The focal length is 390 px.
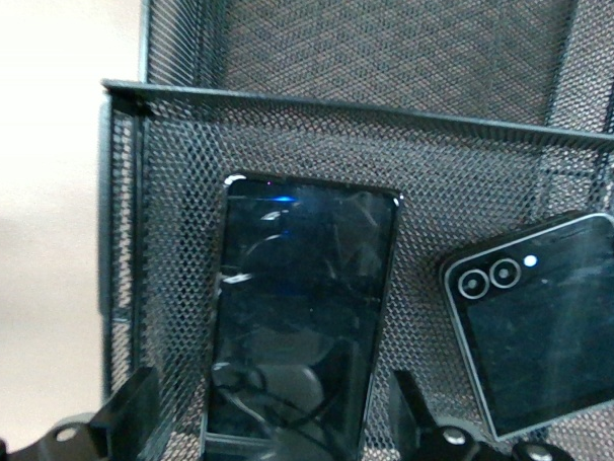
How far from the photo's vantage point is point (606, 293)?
0.16 metres

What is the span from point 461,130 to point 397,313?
8.0 cm

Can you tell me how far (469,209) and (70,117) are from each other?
0.890ft

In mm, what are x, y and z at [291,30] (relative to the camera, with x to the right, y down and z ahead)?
(-11, -138, 272)

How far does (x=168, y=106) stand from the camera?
15.0cm

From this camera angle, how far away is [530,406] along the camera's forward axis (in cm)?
16.3

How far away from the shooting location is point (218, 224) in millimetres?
162

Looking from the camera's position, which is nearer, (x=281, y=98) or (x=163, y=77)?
(x=281, y=98)

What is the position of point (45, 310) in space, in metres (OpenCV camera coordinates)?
(-0.201, 0.062, 0.296)

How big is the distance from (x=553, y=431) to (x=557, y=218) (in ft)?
0.43

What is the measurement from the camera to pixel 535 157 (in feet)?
0.54

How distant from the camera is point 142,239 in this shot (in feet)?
0.54

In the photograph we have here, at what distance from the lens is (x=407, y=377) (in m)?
0.14

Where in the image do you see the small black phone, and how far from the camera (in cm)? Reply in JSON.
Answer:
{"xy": [549, 322], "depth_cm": 15.8}

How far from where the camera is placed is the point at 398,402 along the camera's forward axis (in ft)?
0.43

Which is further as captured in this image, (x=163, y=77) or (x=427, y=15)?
(x=427, y=15)

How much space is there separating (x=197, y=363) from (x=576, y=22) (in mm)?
326

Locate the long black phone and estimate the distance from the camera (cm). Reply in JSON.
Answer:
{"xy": [301, 336], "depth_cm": 16.2}

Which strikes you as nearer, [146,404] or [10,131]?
[146,404]
